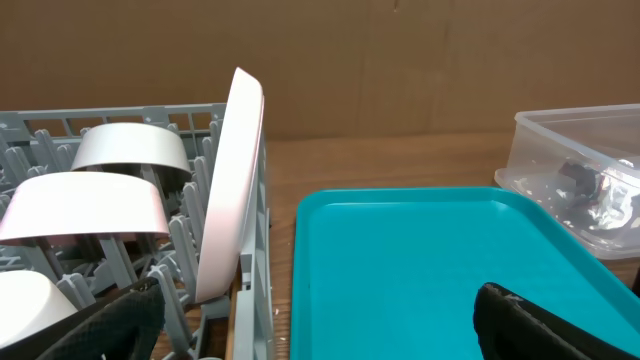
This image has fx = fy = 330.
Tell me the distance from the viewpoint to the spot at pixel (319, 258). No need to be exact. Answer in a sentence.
Along the camera's viewing axis, the spot at pixel (319, 258) is 0.34 m out.
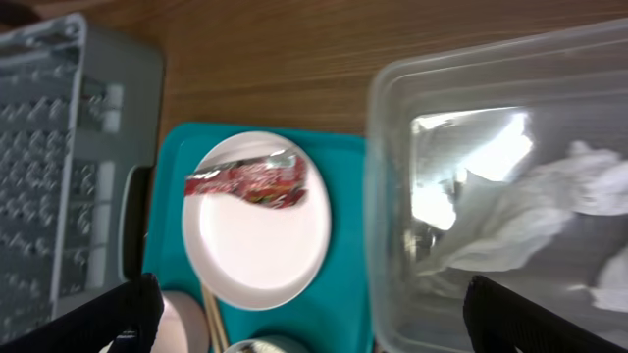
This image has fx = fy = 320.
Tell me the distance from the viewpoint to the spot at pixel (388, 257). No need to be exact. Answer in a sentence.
Along the camera's viewing axis, the spot at pixel (388, 257) is 0.21 m out.
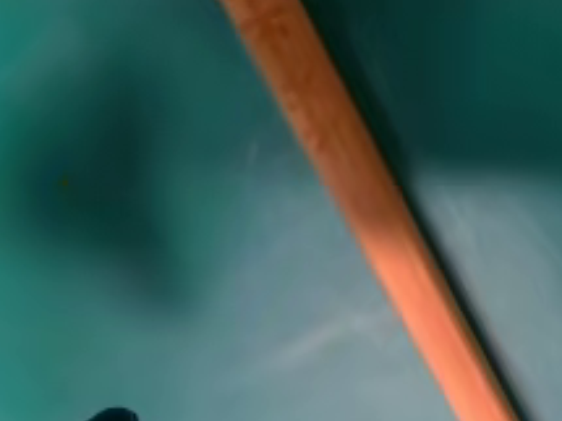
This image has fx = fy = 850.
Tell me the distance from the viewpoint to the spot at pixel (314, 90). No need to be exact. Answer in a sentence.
Along the camera's viewing axis, the spot at pixel (314, 90) is 0.10 m out.
